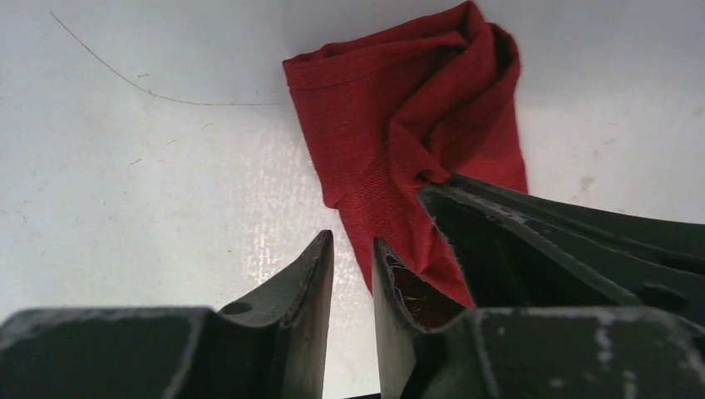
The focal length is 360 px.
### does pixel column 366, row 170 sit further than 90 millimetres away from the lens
Yes.

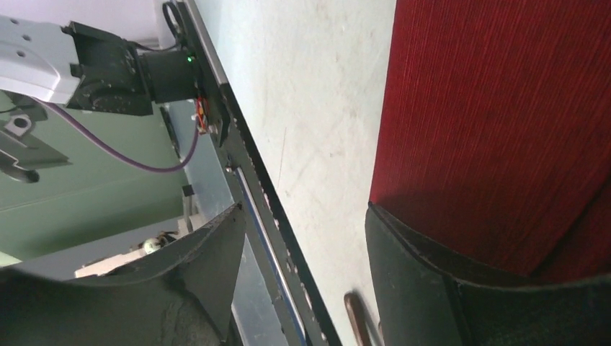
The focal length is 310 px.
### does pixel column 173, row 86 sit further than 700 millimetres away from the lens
No.

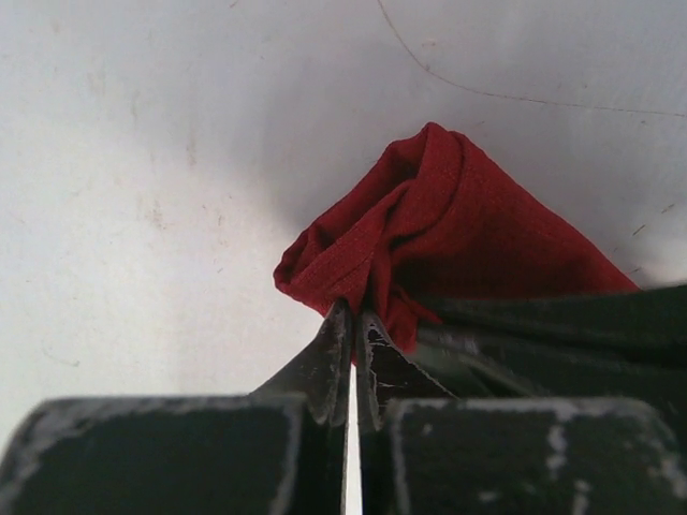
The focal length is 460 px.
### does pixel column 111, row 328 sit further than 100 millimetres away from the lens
Yes.

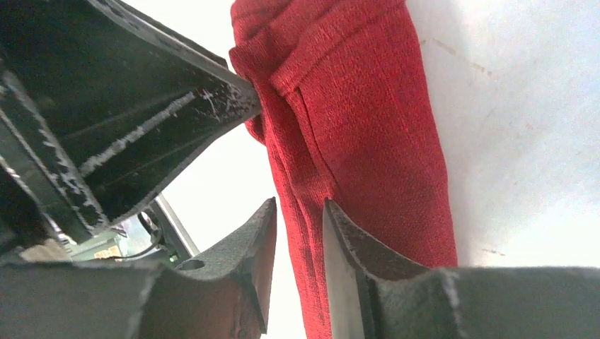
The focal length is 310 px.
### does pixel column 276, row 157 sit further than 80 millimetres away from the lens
Yes.

